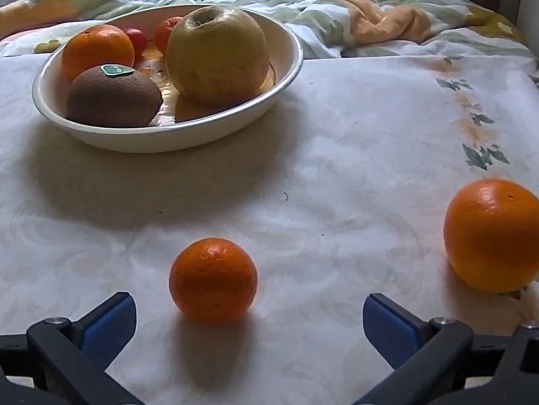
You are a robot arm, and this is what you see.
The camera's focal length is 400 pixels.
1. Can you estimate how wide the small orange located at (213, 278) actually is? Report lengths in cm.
Around 3.6 cm, I'd say.
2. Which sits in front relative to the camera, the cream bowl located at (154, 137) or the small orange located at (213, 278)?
It looks like the small orange is nearer.
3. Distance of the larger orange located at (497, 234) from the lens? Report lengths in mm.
154 mm, roughly.
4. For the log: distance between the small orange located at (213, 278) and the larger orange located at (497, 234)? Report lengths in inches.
Approximately 4.9 in.
